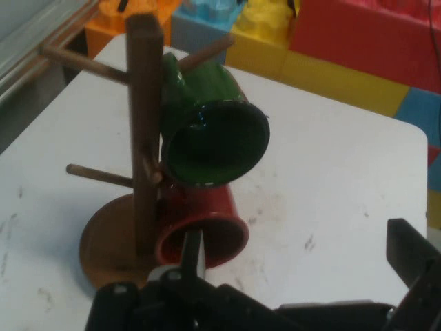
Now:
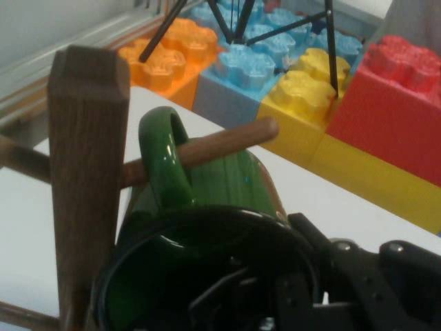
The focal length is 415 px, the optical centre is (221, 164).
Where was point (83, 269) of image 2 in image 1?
[147, 136]
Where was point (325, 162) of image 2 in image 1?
[292, 75]
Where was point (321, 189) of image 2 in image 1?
[287, 95]
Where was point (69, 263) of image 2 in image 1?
[140, 133]
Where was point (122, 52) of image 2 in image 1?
[102, 6]
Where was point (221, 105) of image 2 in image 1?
[195, 40]
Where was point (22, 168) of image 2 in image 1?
[116, 82]
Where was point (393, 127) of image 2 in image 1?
[343, 34]
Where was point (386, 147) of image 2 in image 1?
[340, 52]
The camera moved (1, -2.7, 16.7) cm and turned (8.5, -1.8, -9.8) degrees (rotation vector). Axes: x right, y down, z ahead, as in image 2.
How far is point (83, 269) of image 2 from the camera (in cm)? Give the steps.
Same point in image 1: (147, 136)
Lens distortion: small
Corrected for the turn = (147, 136) rotated by (-8.5, 1.8, 9.8) degrees = (161, 186)
Shift in y = 186 - 269 = -83 px
Pixels from centre = 186 - 164 = 22 px
Depth = (focal length * move down - pixels from centre * move ahead) / shift = (415 * (-2.7) - 22 * 16.7) / (-83) = (-1120.5 - 367.4) / (-83) = -1487.9 / (-83) = 17.9 cm
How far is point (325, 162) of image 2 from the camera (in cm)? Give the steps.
Same point in image 1: (292, 75)
Lens distortion: small
Corrected for the turn = (292, 75) rotated by (-8.5, 1.8, 9.8) degrees = (313, 151)
Shift in x = 313 - 325 = -12 px
Pixels from centre = 313 - 221 = 92 px
Depth = (focal length * move right - pixels from centre * move ahead) / shift = (415 * 1 - 92 * 16.7) / (-12) = (415 - 1536.4) / (-12) = -1121.4 / (-12) = 93.5 cm
